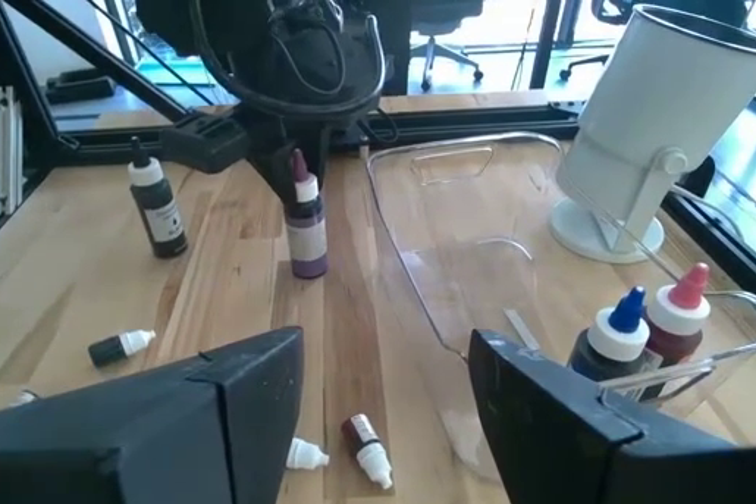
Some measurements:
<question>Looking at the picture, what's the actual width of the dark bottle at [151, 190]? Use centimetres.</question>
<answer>4 cm</answer>
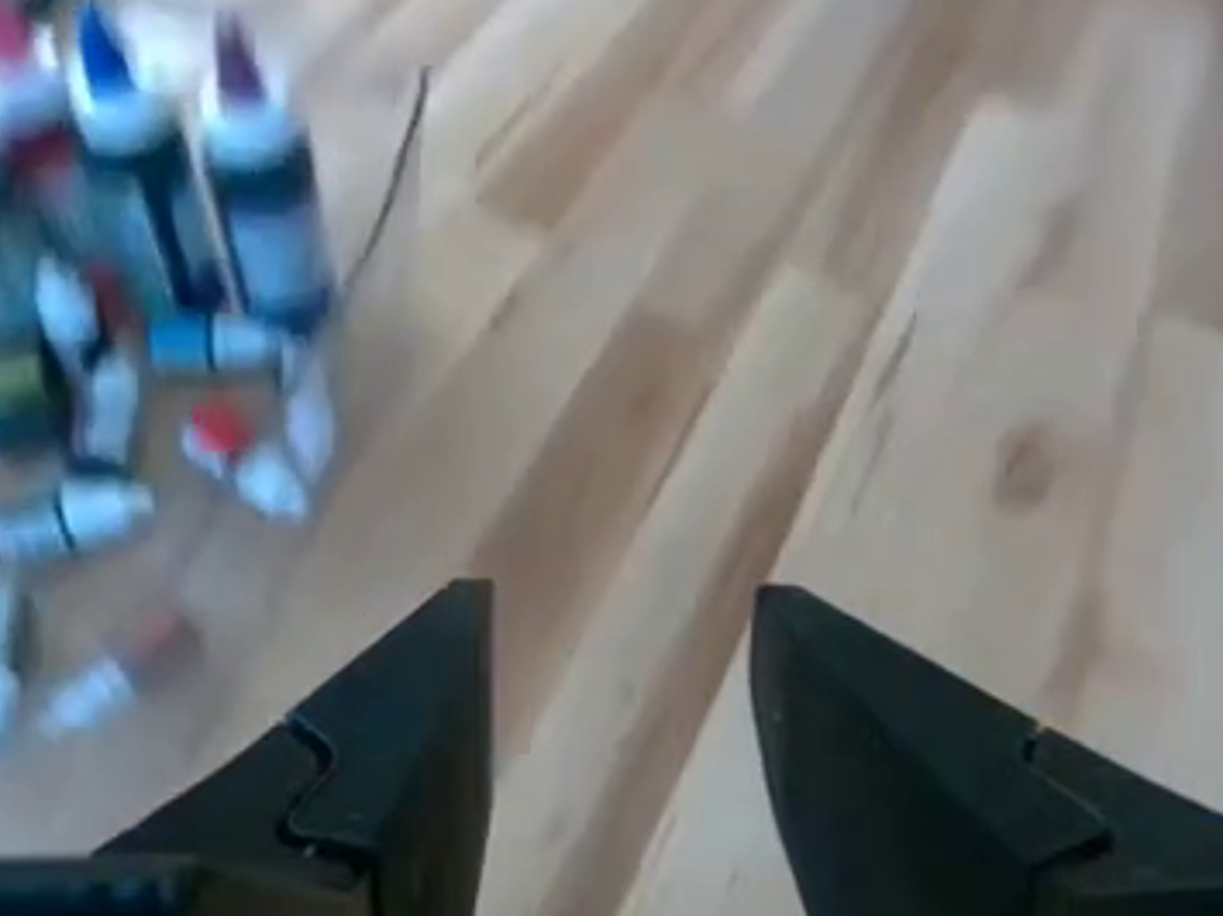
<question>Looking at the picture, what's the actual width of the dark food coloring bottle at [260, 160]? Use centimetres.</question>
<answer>3 cm</answer>
